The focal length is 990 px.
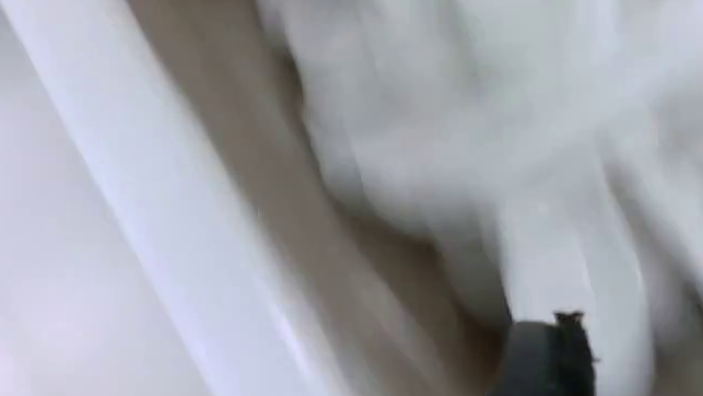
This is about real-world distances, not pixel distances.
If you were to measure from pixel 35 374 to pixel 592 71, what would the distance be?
218mm

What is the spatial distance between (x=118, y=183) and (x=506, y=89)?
130 mm

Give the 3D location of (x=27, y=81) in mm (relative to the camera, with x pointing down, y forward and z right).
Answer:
(-44, 390, -120)

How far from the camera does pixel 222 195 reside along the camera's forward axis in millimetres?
210

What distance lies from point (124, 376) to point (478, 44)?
16.8 cm

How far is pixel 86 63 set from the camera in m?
0.229

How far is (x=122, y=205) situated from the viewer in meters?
0.216

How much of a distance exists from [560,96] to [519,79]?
0.046 ft

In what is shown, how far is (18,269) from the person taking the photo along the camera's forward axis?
0.378 metres

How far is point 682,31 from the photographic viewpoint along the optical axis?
0.955ft

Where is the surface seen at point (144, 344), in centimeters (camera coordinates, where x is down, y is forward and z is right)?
(5.0, 35.9, -7.0)

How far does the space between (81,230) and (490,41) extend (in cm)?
16.8

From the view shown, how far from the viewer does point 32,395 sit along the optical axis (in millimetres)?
363

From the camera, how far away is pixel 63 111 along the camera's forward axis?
22.7 centimetres

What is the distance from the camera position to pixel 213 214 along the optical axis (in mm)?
209

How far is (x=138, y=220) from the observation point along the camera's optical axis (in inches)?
8.42

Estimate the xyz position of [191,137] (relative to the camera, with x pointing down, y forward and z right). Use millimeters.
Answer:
(-13, 216, -34)

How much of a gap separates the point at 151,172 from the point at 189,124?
0.013m
